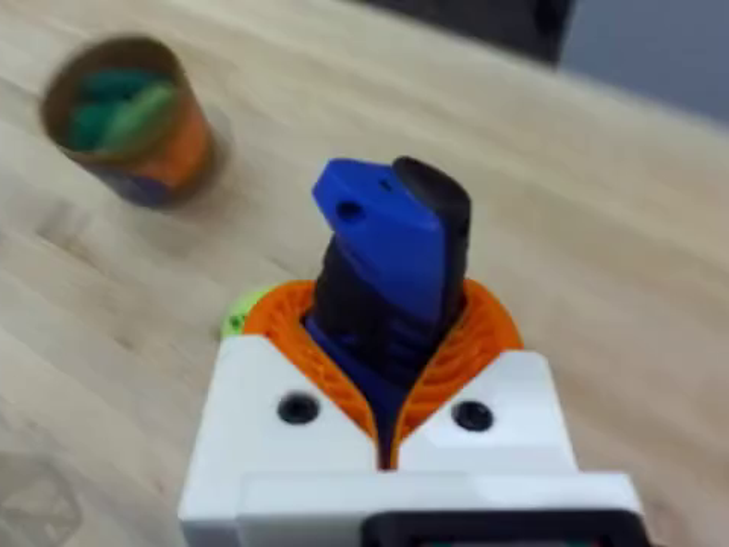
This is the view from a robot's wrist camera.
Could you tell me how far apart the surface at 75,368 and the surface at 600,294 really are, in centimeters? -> Best guess: 51.6 cm.
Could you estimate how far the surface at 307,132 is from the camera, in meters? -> About 0.647 m from the camera.
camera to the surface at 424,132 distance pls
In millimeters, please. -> About 633 mm from the camera.
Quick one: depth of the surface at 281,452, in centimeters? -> Looks like 11.1 cm.
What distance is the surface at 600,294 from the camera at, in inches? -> Roughly 20.9 in from the viewpoint.
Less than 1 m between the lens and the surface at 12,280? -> yes
